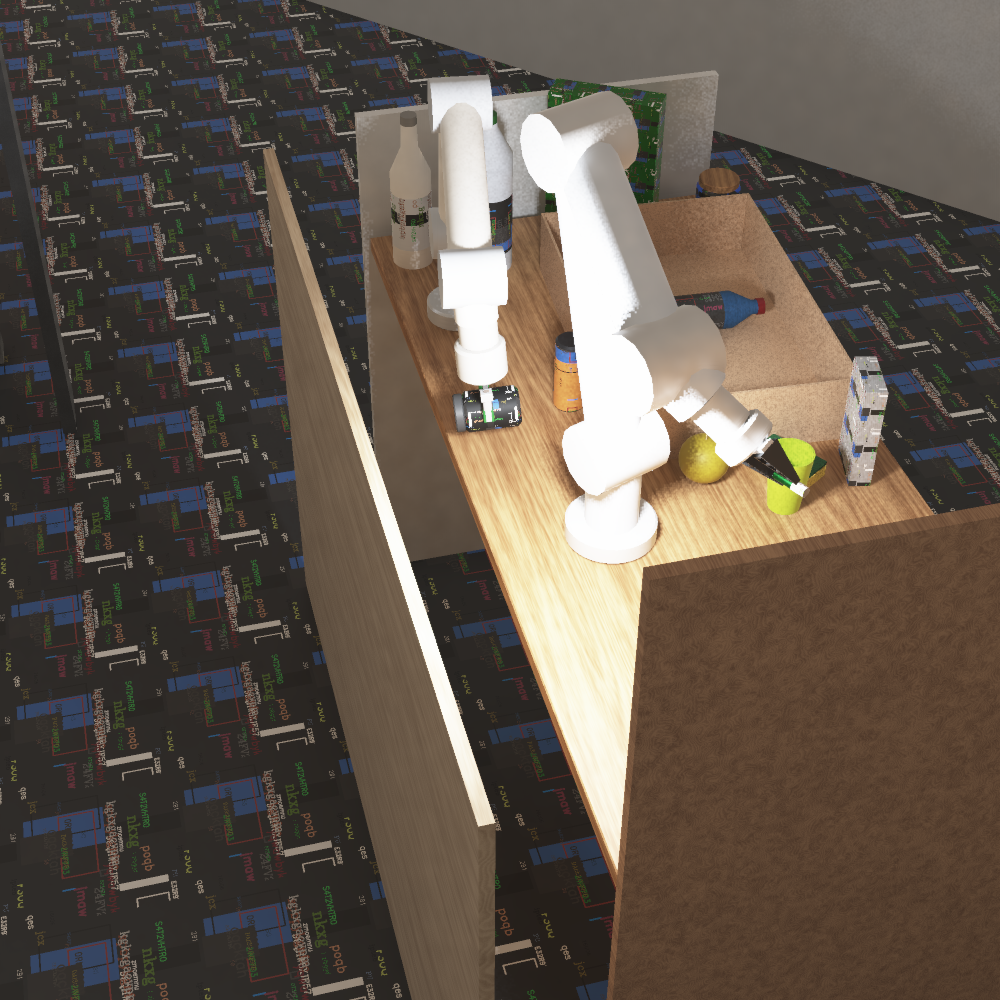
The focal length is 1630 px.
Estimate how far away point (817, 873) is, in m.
2.067
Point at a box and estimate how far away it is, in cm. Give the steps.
Position in the image: (862, 421)
Opposite edges: (851, 485), (874, 357)
Span in the image = sqrt((874 - 851)^2 + (485 - 357)^2) = 130 px
Actual span: about 20.7 cm
Depth = focal length * actual span / span in the image = 1630 * 20.7 / 130 = 259.5 cm
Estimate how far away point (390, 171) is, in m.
2.988
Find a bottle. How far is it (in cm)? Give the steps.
Position in the image: (410, 199)
Opposite edges: (409, 111), (412, 268)
Span in the image = sqrt((412 - 409)^2 + (268 - 111)^2) = 157 px
Actual span: about 30.5 cm
Depth = focal length * actual span / span in the image = 1630 * 30.5 / 157 = 316.7 cm
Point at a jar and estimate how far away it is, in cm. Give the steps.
Position in the image: (474, 410)
Opposite edges: (454, 413), (519, 404)
Span in the image = sqrt((519 - 454)^2 + (413 - 404)^2) = 66 px
Actual span: about 10.5 cm
Depth = focal length * actual span / span in the image = 1630 * 10.5 / 66 = 259.3 cm
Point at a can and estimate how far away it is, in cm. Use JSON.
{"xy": [566, 375], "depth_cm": 269.8}
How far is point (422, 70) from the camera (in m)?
5.695
